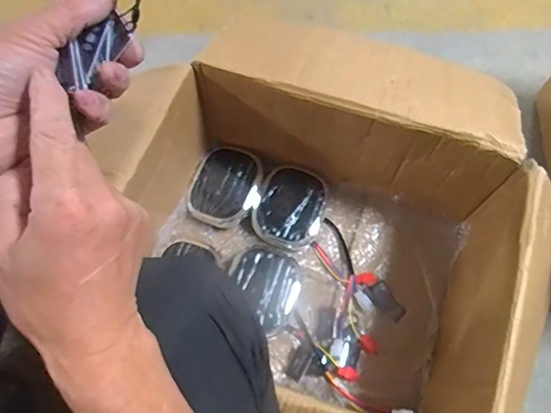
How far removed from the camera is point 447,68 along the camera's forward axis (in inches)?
27.10

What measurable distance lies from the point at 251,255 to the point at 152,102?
0.895 ft

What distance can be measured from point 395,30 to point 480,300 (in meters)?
0.594

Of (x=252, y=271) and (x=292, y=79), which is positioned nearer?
(x=292, y=79)

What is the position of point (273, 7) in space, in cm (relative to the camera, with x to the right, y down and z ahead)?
(-0.3, -39.7, 93.8)

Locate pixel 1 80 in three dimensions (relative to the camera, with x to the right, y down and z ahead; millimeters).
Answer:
(-142, -65, 250)

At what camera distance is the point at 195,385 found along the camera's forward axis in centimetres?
34.5

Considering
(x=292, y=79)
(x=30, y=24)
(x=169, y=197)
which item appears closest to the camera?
(x=30, y=24)

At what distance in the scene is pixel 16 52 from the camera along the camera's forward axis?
0.250 m

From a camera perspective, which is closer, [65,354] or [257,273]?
[65,354]

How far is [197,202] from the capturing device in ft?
2.513

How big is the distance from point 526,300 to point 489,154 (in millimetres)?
185

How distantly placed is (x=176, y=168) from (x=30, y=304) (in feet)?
1.519

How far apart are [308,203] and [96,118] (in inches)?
20.03

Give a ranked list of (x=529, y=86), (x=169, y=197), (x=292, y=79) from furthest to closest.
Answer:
(x=529, y=86) → (x=169, y=197) → (x=292, y=79)

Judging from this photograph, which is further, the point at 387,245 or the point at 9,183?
the point at 387,245

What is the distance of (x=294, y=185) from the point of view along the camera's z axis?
2.529 ft

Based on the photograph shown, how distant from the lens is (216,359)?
0.340m

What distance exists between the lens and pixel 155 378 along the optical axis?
0.920 feet

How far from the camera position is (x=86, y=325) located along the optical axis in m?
0.257

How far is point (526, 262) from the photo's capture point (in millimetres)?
529

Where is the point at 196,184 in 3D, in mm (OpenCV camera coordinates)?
(-129, -36, 772)

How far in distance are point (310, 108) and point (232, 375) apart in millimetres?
379
